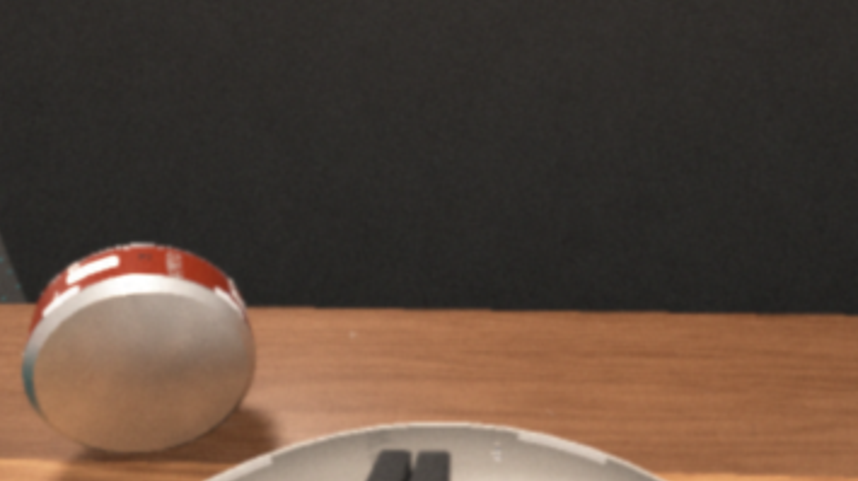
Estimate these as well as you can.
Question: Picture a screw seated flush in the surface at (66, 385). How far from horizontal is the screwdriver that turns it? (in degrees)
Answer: Around 0 deg

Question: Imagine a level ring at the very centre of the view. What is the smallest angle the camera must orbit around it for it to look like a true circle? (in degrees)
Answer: Around 63 deg

